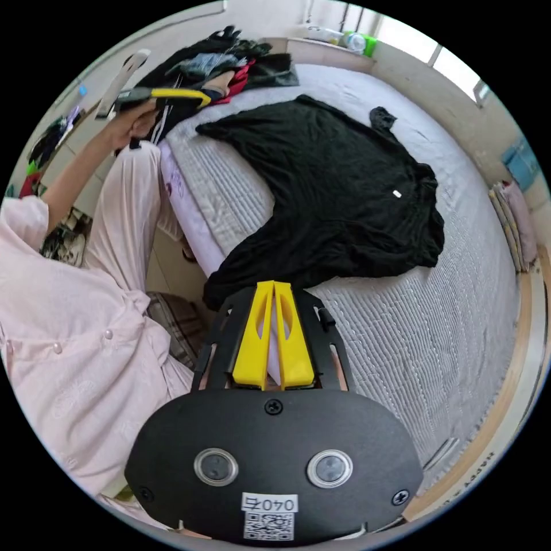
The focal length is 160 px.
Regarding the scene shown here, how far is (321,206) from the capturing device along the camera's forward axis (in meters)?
0.245

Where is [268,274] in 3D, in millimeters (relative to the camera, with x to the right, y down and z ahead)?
(-10, -9, 216)

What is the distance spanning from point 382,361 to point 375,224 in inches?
9.40

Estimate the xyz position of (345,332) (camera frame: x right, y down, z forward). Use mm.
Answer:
(107, 80, 227)

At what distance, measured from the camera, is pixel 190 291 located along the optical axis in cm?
68.1

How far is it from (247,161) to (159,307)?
1.504 feet

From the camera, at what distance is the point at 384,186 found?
0.262 metres

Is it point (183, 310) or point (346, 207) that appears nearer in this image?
point (346, 207)

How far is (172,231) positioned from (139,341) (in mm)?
410

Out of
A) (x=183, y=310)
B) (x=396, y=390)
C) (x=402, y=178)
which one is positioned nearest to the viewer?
(x=396, y=390)

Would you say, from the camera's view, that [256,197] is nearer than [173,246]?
Yes

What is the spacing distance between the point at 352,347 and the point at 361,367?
0.041m

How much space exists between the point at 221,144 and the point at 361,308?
447 millimetres

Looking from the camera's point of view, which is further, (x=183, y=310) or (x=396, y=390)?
(x=183, y=310)

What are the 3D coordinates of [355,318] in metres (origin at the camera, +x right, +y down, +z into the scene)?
(0.126, 0.060, 0.232)

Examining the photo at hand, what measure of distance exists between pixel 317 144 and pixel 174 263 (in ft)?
2.497

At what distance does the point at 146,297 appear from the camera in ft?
1.033

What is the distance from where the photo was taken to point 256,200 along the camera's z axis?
259 millimetres

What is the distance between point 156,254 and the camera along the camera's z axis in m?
0.703

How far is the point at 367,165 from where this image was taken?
0.270 meters

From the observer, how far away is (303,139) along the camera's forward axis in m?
0.270

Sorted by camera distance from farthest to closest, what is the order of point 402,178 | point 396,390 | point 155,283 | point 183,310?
point 155,283
point 183,310
point 402,178
point 396,390

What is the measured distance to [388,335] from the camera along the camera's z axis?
22.7 centimetres
